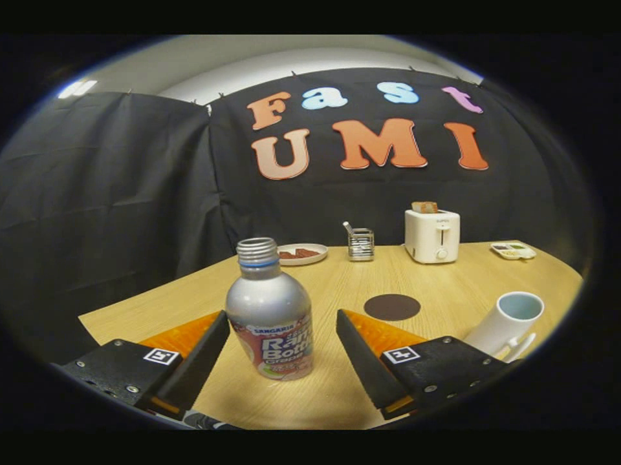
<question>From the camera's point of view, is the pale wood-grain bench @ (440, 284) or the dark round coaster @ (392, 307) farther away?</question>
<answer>pale wood-grain bench</answer>
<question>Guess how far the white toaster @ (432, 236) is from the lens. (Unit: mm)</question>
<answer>514</answer>
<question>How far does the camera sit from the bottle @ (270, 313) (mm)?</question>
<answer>141</answer>
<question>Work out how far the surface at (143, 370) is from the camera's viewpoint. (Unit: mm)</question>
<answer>46</answer>
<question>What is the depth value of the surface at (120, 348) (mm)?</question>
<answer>53</answer>
